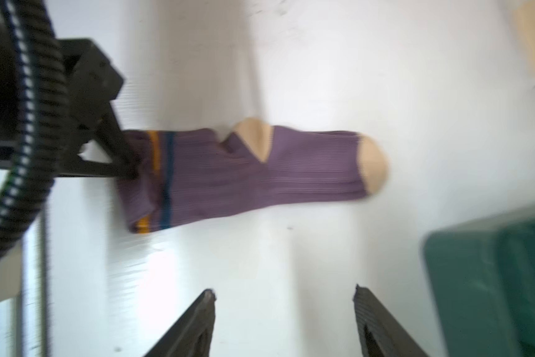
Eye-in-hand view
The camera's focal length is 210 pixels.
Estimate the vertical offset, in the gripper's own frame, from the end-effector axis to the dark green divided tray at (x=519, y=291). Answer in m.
down by 0.096
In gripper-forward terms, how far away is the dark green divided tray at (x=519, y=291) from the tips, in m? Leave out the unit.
0.075
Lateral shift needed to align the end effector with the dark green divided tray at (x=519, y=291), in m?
right by 0.234
